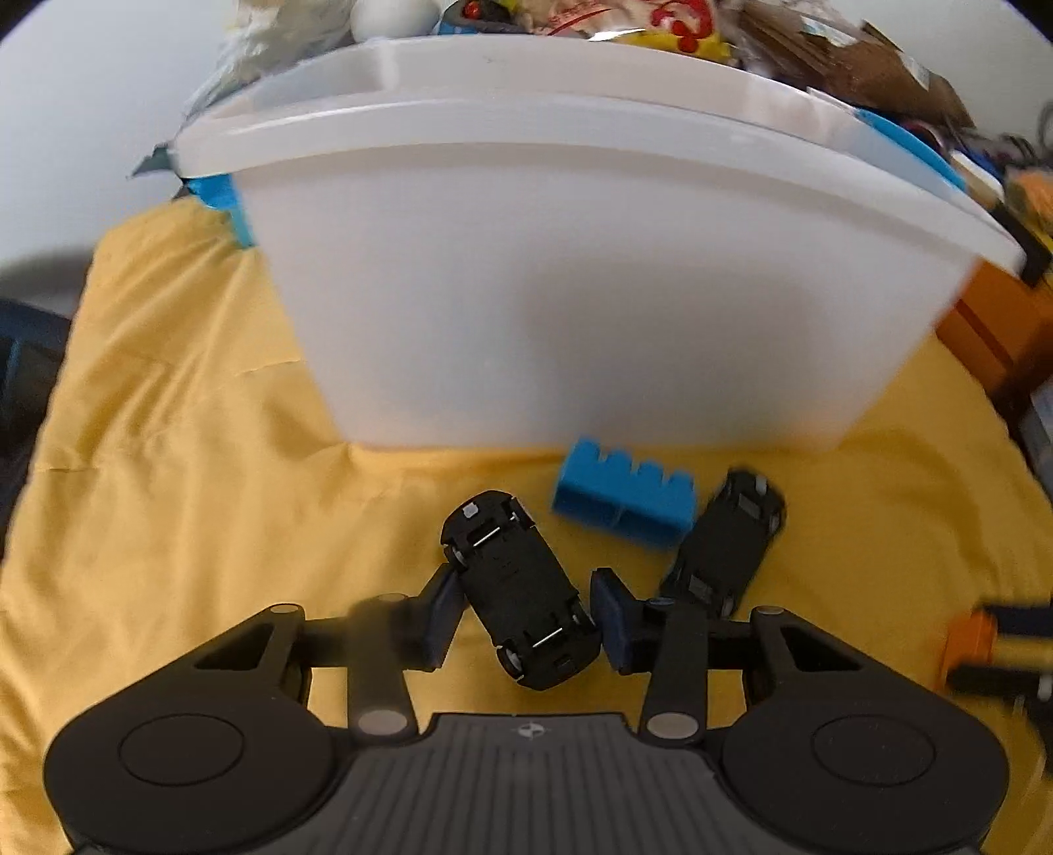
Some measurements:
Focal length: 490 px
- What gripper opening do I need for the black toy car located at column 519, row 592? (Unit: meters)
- Just about 0.028 meters.
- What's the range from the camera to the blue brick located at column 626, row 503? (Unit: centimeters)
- I'd say 16.7 centimeters.
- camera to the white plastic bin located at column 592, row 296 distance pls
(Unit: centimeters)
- It's about 13.2 centimeters away.
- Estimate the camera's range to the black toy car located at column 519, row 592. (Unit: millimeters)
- Maybe 139 millimeters.
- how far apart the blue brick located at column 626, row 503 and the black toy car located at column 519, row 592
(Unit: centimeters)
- About 5.1 centimeters.
